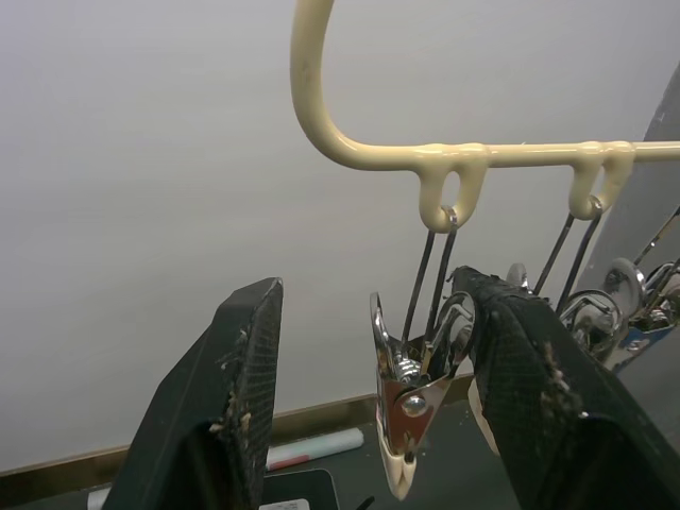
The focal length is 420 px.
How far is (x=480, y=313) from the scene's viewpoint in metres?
0.089

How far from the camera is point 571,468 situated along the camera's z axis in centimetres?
6.2

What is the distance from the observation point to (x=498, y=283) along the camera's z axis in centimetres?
9.2

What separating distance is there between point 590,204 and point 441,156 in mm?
77

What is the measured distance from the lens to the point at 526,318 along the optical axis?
75 mm

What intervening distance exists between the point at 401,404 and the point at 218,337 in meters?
0.059

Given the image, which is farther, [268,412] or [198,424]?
[268,412]

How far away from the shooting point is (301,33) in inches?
3.57

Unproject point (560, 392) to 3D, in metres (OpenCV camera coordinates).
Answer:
(0.033, 0.021, 0.062)

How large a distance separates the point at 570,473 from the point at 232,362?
55 mm

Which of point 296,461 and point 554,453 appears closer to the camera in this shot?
point 554,453

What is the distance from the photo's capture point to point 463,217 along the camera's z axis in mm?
144

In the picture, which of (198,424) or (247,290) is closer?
(198,424)

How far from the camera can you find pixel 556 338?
0.070m

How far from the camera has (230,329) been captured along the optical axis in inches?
2.91

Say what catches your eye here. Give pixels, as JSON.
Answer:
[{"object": "clip hanger", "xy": [445, 150]}]

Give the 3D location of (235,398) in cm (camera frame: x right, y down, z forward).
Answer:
(-1.6, 2.3, 6.3)
